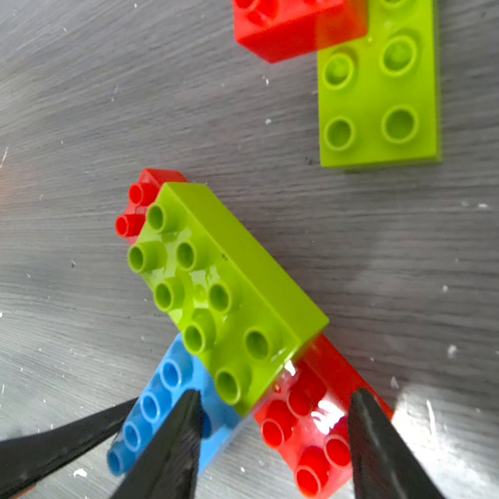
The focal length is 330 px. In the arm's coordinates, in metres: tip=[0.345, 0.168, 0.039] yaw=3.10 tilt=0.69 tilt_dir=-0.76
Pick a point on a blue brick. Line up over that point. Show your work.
Blue brick: at (181, 373)
Spot straight below the gripper: (289, 398)
Gap right in the image: about -0.030 m
Gap up in the image: about 0.005 m
Image right, in the arm's axes = (cos(yaw), sin(yaw)) = (cos(3.10), sin(3.10)) = (-0.999, 0.042)
Image up, in the arm's axes = (-sin(yaw), cos(yaw)) = (-0.042, -0.999)
Move = gap right * image right + gap up * image up = -0.030 * (-0.999, 0.042) + 0.005 * (-0.042, -0.999) = (0.030, -0.006) m
Target = tip + move = (0.345, 0.168) + (0.030, -0.006) = (0.375, 0.162) m
Length of the move = sqrt(0.030^2 + (-0.006)^2) = 0.031 m
Lined up before moving (within 0.02 m)? 0.031 >= 0.02, so no
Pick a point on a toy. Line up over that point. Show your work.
Toy: at (376, 72)
Spot straight below the gripper: (289, 398)
Gap right in the image: about 0.022 m
Gap up in the image: about 0.087 m
Image right, in the arm's axes = (cos(yaw), sin(yaw)) = (cos(3.10), sin(3.10)) = (-0.999, 0.042)
Image up, in the arm's axes = (-sin(yaw), cos(yaw)) = (-0.042, -0.999)
Move = gap right * image right + gap up * image up = 0.022 * (-0.999, 0.042) + 0.087 * (-0.042, -0.999) = (-0.026, -0.086) m
Target = tip + move = (0.345, 0.168) + (-0.026, -0.086) = (0.319, 0.082) m
Length of the move = sqrt((-0.026)^2 + (-0.086)^2) = 0.090 m
Lined up before moving (within 0.02 m)? 0.090 >= 0.02, so no
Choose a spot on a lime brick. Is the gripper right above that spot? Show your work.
Lime brick: at (244, 315)
Spot straight below the gripper: (289, 398)
Gap right in the image: about -0.008 m
Gap up in the image: about 0.025 m
Image right, in the arm's axes = (cos(yaw), sin(yaw)) = (cos(3.10), sin(3.10)) = (-0.999, 0.042)
Image up, in the arm's axes = (-sin(yaw), cos(yaw)) = (-0.042, -0.999)
Move = gap right * image right + gap up * image up = -0.008 * (-0.999, 0.042) + 0.025 * (-0.042, -0.999) = (0.007, -0.025) m
Target = tip + move = (0.345, 0.168) + (0.007, -0.025) = (0.352, 0.143) m
Length of the move = sqrt(0.007^2 + (-0.025)^2) = 0.026 m
Lined up (within 0.02 m)? 0.026 >= 0.02, so no
